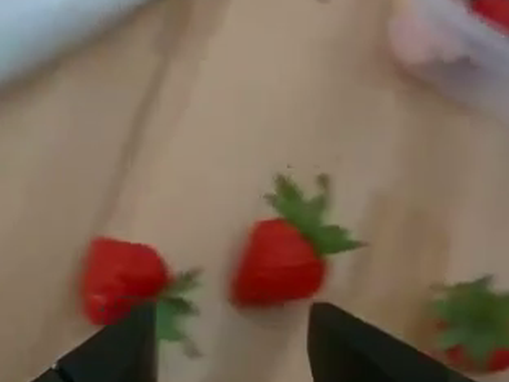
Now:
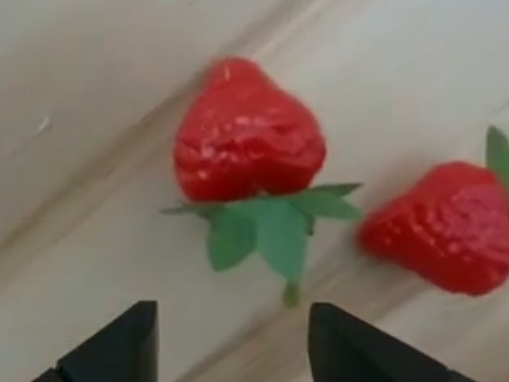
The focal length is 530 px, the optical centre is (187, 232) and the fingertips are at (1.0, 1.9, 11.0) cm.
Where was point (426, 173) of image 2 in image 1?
[247, 234]
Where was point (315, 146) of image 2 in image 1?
[159, 264]
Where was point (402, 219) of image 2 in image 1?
[250, 270]
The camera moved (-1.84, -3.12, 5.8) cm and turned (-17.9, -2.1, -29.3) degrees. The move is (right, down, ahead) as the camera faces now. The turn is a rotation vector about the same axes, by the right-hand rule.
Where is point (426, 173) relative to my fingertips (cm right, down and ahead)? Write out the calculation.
Same point in image 1: (247, 234)
Lens distortion: small
Corrected for the turn = (247, 234) rotated by (17.9, 2.1, 29.3) degrees = (303, 107)
Disparity in x = 303 - 426 = -123 px
Pixels from centre = 303 - 187 = 116 px
Depth = (focal length × move right - pixels from centre × move ahead) / disparity = (530 × (-1.84) - 116 × 5.8) / (-123) = (-975.2 - 672.8) / (-123) = -1648 / (-123) = 13.4 cm
Right of the camera = (x - centre x) × depth / focal length = (426 - 187) × 13.4 / 530 = 6.0 cm
Down from the camera = (y - centre y) × depth / focal length = (173 - 232) × 13.4 / 530 = -1.5 cm
Offset = (right, down, depth) - fingertips = (6.0, -1.5, 13.4) - (1.0, 1.9, 11.0) = (5.0, -3.4, 2.4) cm
Between the fingers? no
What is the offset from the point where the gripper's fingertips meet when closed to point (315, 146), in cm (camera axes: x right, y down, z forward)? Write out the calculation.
Same point in image 1: (159, 264)
Lens distortion: small
Corrected for the turn = (159, 264) rotated by (17.9, 2.1, 29.3) degrees = (207, 89)
Disparity in x = 207 - 315 = -108 px
Pixels from centre = 207 - 187 = 20 px
Depth = (focal length × move right - pixels from centre × move ahead) / disparity = (530 × (-1.84) - 20 × 5.8) / (-108) = (-975.2 - 116) / (-108) = -1091.2 / (-108) = 10.1 cm
Right of the camera = (x - centre x) × depth / focal length = (315 - 187) × 10.1 / 530 = 2.4 cm
Down from the camera = (y - centre y) × depth / focal length = (146 - 232) × 10.1 / 530 = -1.6 cm
Offset = (right, down, depth) - fingertips = (2.4, -1.6, 10.1) - (1.0, 1.9, 11.0) = (1.4, -3.5, -0.9) cm
Between the fingers? no
